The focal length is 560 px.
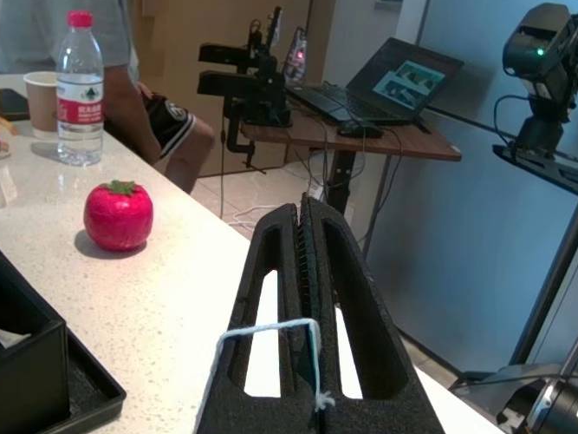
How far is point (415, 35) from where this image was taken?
5.706ft

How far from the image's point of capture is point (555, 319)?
149.3cm

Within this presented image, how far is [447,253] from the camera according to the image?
167.7cm

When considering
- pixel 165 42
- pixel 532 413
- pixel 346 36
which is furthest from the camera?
pixel 346 36

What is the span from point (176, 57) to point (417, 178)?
1.412 meters

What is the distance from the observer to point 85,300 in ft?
1.675

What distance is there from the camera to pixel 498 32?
1517 mm

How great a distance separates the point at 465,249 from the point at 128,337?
1.320 meters

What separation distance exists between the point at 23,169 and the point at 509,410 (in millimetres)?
1167

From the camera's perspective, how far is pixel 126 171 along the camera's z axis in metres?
0.805

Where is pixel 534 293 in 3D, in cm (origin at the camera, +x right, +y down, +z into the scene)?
(63.8, 20.2, 148.5)

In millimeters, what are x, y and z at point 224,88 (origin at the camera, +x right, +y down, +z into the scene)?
(-151, -293, 1282)

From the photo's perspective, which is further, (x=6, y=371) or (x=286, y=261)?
(x=6, y=371)

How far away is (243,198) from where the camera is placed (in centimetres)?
272.3

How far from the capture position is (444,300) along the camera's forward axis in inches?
67.68

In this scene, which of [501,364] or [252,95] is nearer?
[252,95]

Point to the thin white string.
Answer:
(265,328)

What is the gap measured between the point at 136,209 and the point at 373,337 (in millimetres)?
520
